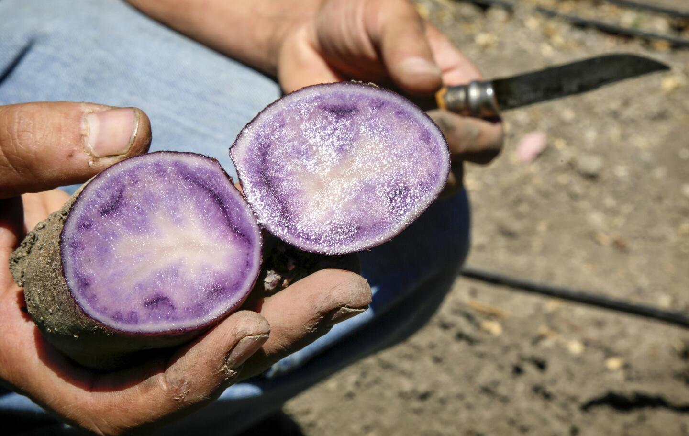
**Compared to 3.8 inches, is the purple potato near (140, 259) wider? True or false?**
False

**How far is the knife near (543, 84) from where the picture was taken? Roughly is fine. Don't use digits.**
Fifteen inches

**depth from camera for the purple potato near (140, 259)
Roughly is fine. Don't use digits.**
Twelve inches

